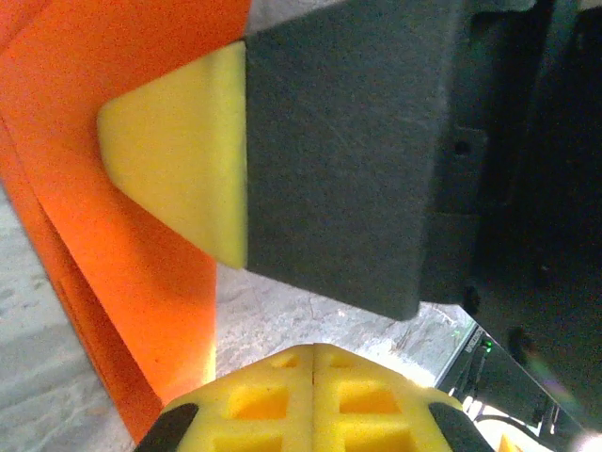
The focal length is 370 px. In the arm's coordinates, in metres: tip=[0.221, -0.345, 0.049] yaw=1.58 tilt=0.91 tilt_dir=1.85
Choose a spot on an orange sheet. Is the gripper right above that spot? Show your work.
Orange sheet: at (134, 286)
Where the gripper would land: (223, 323)
Gap right in the picture ≈ -0.027 m
Gap up in the picture ≈ 0.020 m
Picture right, in the arm's axes = (cos(yaw), sin(yaw)) = (cos(1.58), sin(1.58)) = (-0.009, 1.000)
Picture up, in the arm's axes = (-sin(yaw), cos(yaw)) = (-1.000, -0.009)
Move = gap right × picture right + gap up × picture up = -0.027 × (-0.009, 1.000) + 0.020 × (-1.000, -0.009) = (-0.020, -0.027) m
Target = tip + move = (0.221, -0.345) + (-0.020, -0.027) = (0.201, -0.372) m
Distance to move = √((-0.020)² + (-0.027)²) = 0.034 m
Lined up (within 0.02 m)? 0.034 ≥ 0.02, so no
